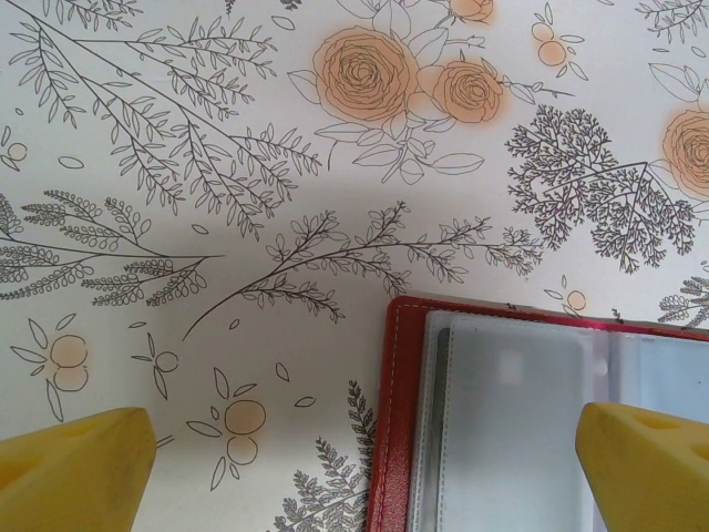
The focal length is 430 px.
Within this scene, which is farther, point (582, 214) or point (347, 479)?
point (582, 214)

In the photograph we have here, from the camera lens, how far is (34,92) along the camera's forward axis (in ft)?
0.470

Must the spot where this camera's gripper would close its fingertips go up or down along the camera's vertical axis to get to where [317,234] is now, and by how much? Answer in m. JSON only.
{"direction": "up", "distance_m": 0.046}

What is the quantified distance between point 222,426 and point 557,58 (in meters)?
0.190

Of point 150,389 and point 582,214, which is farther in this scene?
point 582,214

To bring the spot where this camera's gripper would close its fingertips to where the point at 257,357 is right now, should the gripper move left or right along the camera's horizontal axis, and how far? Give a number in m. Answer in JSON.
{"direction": "left", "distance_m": 0.035}

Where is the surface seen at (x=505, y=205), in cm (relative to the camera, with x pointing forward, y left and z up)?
(16.3, -5.6, 2.3)

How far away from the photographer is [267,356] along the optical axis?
14.1 centimetres

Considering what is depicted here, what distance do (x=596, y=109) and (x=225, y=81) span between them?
0.148 meters

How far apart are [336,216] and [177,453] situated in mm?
92

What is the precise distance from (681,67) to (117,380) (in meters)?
0.254

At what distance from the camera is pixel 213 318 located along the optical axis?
14.1 centimetres

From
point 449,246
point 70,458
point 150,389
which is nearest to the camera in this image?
point 70,458

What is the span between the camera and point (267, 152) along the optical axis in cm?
15.2

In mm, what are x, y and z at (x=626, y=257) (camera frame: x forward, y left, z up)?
(167, -105, 4)

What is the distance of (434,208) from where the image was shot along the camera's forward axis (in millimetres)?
158

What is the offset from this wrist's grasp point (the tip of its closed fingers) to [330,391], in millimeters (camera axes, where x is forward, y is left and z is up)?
(49, 11, -7)

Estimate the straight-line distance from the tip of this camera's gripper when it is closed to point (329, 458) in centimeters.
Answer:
5.5

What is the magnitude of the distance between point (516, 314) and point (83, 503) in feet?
0.446

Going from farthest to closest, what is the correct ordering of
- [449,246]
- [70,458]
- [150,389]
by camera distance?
[449,246] → [150,389] → [70,458]

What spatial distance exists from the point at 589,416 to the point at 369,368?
7.2 cm

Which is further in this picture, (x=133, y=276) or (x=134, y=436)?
(x=133, y=276)

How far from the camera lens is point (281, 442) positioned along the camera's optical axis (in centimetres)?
13.8

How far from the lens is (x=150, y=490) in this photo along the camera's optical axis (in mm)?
130

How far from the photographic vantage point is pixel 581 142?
17.2 centimetres

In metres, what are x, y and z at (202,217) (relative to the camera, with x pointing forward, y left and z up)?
(0.145, 0.053, 0.017)

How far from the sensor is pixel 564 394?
15.4 cm
